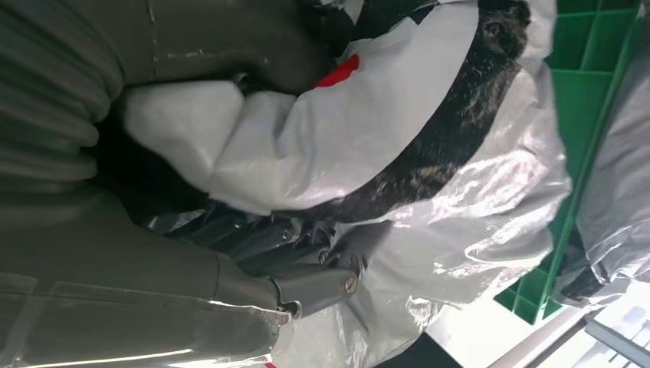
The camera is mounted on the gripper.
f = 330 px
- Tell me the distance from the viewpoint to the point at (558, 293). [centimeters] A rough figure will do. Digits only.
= 34
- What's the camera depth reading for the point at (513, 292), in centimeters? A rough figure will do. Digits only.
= 38
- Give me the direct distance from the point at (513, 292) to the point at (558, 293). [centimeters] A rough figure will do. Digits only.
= 5
